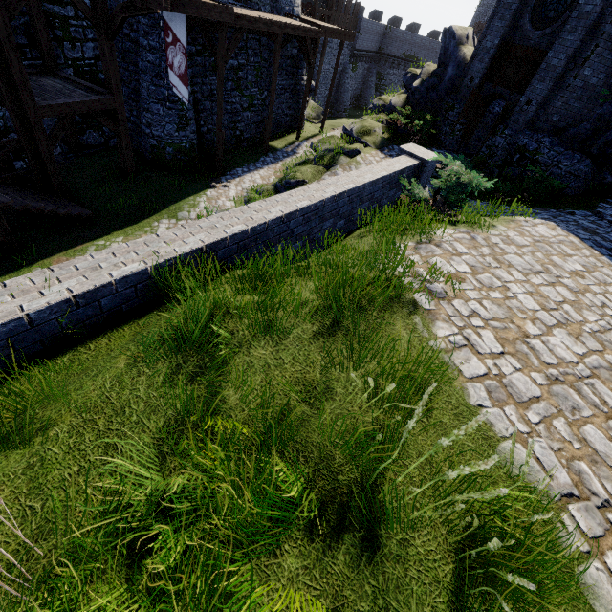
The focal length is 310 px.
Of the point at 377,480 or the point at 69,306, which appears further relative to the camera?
the point at 69,306

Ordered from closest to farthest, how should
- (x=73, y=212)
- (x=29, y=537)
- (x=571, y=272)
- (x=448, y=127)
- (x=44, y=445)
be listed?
1. (x=29, y=537)
2. (x=44, y=445)
3. (x=571, y=272)
4. (x=73, y=212)
5. (x=448, y=127)

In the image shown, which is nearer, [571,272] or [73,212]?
[571,272]

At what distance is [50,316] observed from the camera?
2.82 m

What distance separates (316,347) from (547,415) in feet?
7.82

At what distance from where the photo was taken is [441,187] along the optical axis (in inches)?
283

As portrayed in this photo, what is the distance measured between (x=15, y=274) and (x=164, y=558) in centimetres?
980

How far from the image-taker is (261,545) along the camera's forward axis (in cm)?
189

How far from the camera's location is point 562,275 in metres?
5.27

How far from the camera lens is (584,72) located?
36.5ft

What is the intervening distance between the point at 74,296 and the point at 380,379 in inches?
118

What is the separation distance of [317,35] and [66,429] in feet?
70.4

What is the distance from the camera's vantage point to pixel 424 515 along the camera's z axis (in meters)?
2.14

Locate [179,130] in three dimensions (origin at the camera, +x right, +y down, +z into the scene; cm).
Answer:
(-568, -787, 1372)

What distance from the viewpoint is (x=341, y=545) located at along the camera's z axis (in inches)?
76.0

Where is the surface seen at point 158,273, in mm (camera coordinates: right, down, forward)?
(-1701, -380, 3523)

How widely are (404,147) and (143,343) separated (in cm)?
883

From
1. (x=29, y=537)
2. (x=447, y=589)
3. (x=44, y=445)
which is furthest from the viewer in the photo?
(x=44, y=445)

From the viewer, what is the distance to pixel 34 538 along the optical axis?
169 centimetres

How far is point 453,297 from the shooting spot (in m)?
4.11

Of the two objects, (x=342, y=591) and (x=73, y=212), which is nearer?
(x=342, y=591)

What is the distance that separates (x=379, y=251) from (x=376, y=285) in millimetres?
1379

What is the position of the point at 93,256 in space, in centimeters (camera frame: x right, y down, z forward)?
(-228, -53, 328)
